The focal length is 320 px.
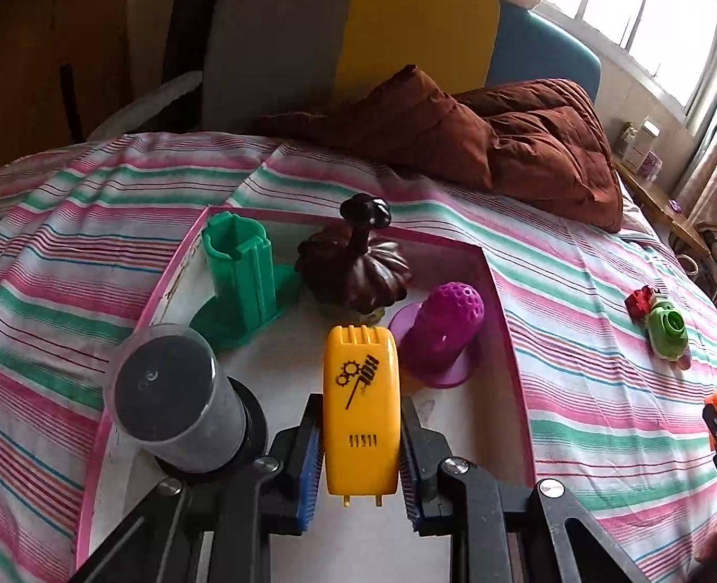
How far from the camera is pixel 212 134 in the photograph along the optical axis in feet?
1.089

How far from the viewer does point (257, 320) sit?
16.2 cm

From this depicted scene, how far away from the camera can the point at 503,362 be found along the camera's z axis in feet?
0.512

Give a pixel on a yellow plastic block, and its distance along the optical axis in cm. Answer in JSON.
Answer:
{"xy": [360, 414], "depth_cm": 9.3}

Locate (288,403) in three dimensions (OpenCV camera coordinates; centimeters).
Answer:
(-3.4, 5.4, 14.6)

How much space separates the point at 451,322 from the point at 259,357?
0.328 ft

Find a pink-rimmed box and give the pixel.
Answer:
[505,315]

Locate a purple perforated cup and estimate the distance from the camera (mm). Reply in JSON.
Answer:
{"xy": [447, 328], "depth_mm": 154}

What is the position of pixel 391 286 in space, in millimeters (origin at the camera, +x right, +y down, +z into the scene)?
(17, -3, 164)

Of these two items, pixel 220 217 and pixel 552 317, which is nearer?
pixel 220 217

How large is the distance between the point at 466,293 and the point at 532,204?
271 mm

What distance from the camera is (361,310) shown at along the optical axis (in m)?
0.162

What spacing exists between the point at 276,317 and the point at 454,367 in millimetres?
104

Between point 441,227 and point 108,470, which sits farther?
point 441,227

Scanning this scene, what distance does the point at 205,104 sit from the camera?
2.381ft

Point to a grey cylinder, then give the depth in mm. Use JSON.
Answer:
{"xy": [173, 399], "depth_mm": 78}

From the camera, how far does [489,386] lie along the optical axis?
16.2 centimetres

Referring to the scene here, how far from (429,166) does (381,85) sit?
101 millimetres

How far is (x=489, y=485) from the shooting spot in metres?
0.063

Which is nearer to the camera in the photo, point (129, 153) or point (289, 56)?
point (129, 153)

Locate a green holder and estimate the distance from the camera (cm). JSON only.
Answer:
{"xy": [241, 279], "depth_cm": 13.7}

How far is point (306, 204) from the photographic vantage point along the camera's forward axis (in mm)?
255
